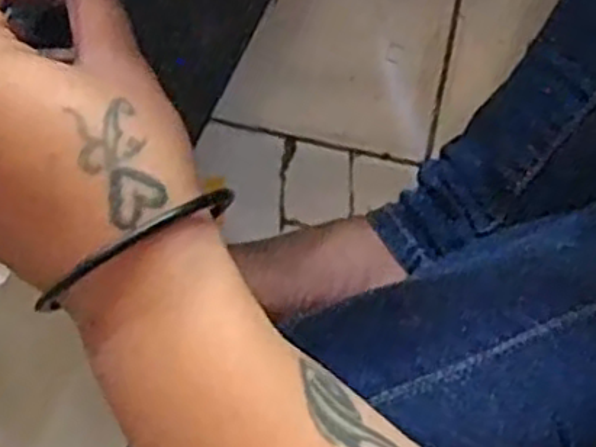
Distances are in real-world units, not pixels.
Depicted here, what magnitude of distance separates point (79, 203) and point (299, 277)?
19.4 cm

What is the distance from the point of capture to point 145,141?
0.224 m

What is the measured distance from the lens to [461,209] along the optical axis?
1.367ft

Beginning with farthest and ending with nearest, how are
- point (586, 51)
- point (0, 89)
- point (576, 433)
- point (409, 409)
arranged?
point (586, 51), point (576, 433), point (409, 409), point (0, 89)

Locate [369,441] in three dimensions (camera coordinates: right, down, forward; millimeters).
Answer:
(19, 58, 231)

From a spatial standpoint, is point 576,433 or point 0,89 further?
point 576,433

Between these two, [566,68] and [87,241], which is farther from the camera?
[566,68]

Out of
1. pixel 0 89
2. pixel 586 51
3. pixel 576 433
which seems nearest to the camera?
pixel 0 89

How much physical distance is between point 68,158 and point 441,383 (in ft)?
0.502

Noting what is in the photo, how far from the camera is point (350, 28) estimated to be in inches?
27.34

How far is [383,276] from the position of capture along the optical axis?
0.416 m

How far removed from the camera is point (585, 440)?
12.92 inches

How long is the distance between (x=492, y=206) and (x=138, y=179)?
9.21 inches

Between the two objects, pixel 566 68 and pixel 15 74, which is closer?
pixel 15 74

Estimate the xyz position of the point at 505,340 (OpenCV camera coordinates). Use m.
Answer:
(0.075, 0.042, 0.314)

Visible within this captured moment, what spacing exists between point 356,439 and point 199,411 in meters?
0.043

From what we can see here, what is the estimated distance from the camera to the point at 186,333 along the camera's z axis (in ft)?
0.715

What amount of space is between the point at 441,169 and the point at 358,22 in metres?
0.296

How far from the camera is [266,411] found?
0.219 metres

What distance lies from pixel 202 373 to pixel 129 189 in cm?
5.0

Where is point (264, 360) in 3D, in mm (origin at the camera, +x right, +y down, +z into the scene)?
(-9, 36, 225)

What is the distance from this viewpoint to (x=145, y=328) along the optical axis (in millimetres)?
220

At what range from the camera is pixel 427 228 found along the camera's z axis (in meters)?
0.419
